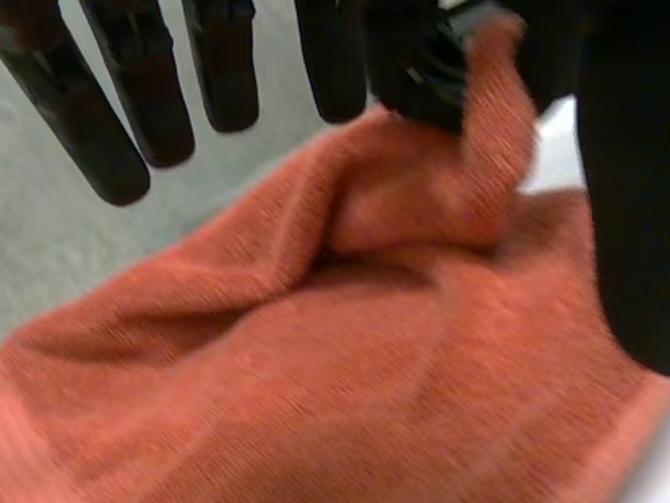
(1) how far is the spot at (38, 156) from the spot at (239, 151) in real life
Report lengths in inches.
Solution: Looks like 13.0 inches.
(2) Tell me the distance from the camera to the spot at (150, 242). Report lengths in inches.
Solution: Maybe 33.6 inches.
(3) I want to know how far the spot at (38, 156) is from the camera. Report lengths in inches.
Solution: 29.3 inches or so.
(4) How much distance separates the camera from the spot at (26, 151), in inches?
Solution: It's about 28.9 inches away.
